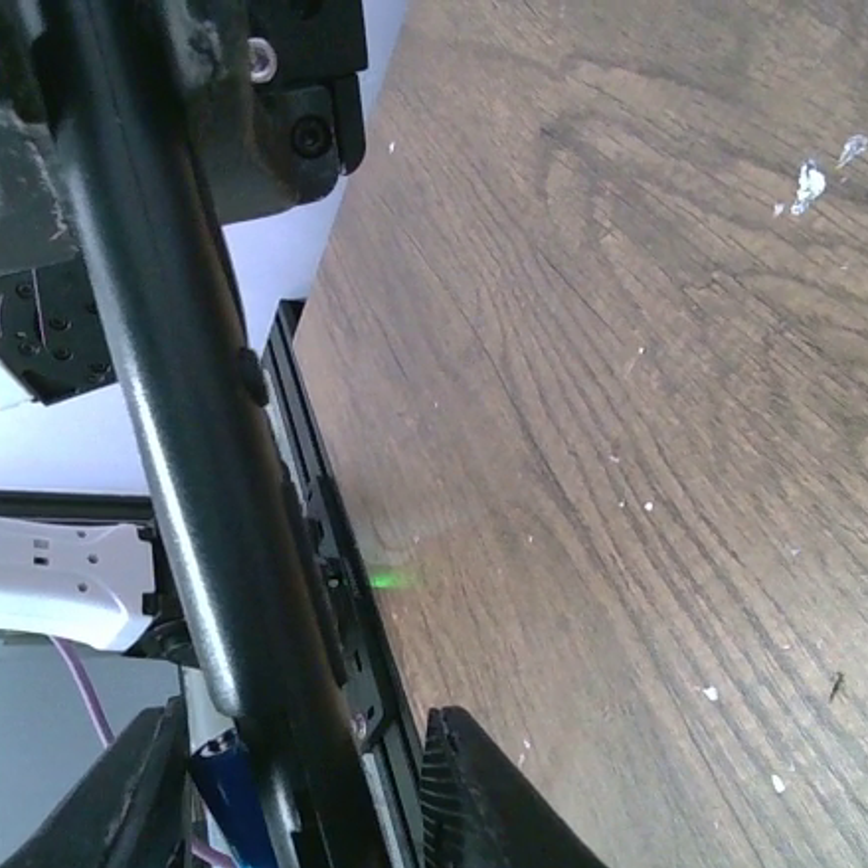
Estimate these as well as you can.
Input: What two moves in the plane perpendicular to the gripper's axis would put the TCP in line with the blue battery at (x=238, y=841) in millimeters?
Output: left 11 mm, down 1 mm
